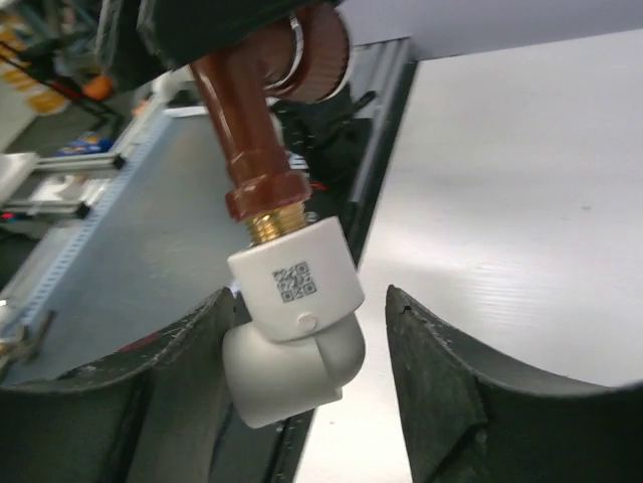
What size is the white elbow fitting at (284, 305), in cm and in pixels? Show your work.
Real span ≈ 5.3 cm
Edge pixels: (263, 244), (318, 404)
Span in the image = √((318 − 263)² + (404 − 244)²) = 169 px
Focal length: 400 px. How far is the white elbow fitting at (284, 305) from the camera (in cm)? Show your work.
Depth = focal length × real span ÷ span in the image = 400 × 5.3 ÷ 169 = 12.5 cm
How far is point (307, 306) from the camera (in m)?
0.115
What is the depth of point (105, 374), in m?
0.072
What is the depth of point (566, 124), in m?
0.450
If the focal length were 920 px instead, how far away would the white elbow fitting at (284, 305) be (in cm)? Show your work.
Depth = focal length × real span ÷ span in the image = 920 × 5.3 ÷ 169 = 28.9 cm
